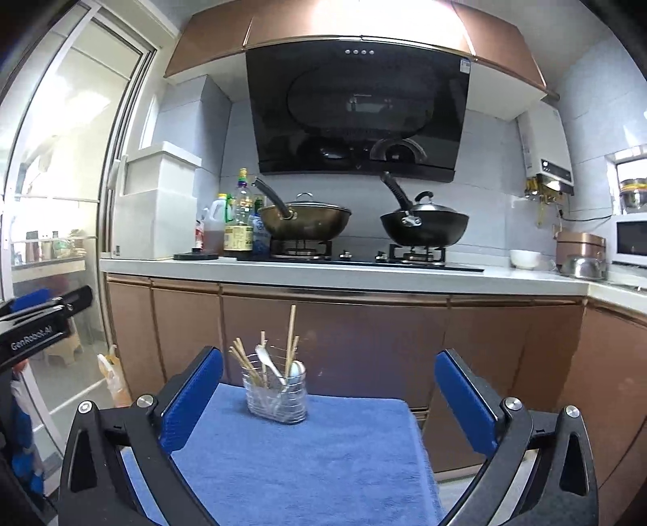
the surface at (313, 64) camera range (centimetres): 64
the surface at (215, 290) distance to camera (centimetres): 58
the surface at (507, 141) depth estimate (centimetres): 96
